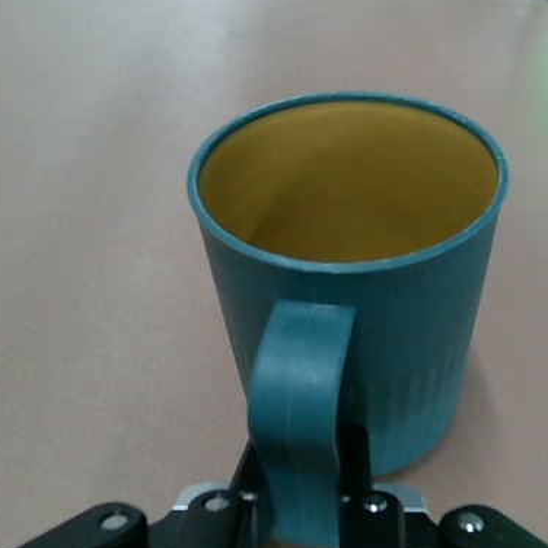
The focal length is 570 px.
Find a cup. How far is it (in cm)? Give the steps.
Pixel: (347, 207)
Edge pixels: (325, 94), (418, 457)
Size in pixels = sqrt((418 - 325)^2 + (457 - 94)^2) = 375 px
Real size ≈ 11.3 cm
Depth = focal length * real size / size in pixels = 570 * 11.3 / 375 = 17.2 cm
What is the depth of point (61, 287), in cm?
22.5
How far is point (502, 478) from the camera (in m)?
0.191
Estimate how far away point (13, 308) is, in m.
0.213
